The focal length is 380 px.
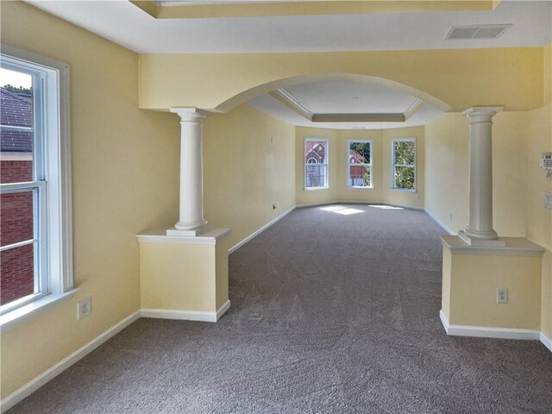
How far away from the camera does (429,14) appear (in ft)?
7.55

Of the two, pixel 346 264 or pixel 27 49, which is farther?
pixel 346 264

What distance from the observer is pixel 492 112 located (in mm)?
2982

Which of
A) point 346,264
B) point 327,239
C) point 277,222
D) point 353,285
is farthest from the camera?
point 277,222

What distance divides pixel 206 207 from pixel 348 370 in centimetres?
288

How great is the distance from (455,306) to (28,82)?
11.1ft

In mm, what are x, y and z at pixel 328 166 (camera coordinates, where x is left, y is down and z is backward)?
(-1654, -1271, -11969)

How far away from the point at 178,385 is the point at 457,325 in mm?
2162

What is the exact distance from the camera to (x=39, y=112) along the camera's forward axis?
7.70 ft

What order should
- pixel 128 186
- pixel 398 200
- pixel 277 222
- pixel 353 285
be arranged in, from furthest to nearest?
pixel 398 200, pixel 277 222, pixel 353 285, pixel 128 186

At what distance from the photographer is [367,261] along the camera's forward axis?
5.12 metres

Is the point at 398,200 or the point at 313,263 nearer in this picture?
the point at 313,263

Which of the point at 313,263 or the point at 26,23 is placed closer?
the point at 26,23

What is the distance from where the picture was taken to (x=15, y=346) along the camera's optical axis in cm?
212

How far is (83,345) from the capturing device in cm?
267

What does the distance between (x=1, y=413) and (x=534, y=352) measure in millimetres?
3402

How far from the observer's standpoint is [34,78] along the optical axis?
233cm

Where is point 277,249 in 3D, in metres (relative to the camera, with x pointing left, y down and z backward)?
(-0.02, 0.67, -5.88)

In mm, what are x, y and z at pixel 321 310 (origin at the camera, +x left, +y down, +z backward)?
(-418, 959, -3484)

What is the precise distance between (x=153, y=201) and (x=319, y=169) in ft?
28.9

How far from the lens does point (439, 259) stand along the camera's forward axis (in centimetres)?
520

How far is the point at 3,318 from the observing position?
2.05m

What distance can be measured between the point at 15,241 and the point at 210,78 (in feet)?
6.19
